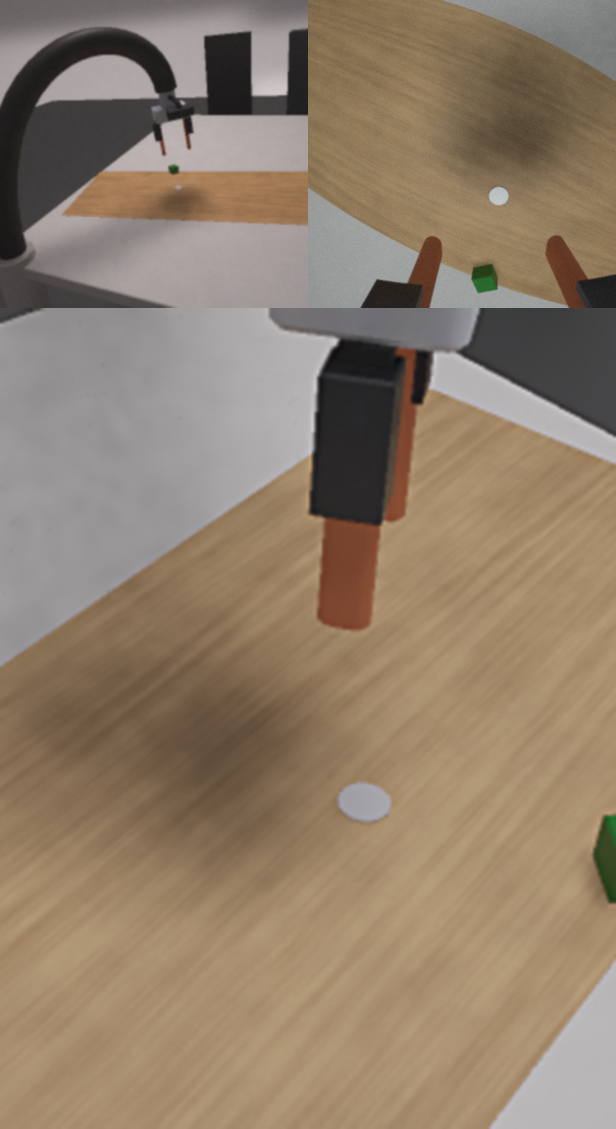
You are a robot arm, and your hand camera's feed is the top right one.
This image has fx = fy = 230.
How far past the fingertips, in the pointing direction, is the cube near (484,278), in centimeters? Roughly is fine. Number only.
9

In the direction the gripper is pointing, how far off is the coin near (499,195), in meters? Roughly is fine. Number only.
0.11

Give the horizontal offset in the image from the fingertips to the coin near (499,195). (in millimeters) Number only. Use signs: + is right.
12

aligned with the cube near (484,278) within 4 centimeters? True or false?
False

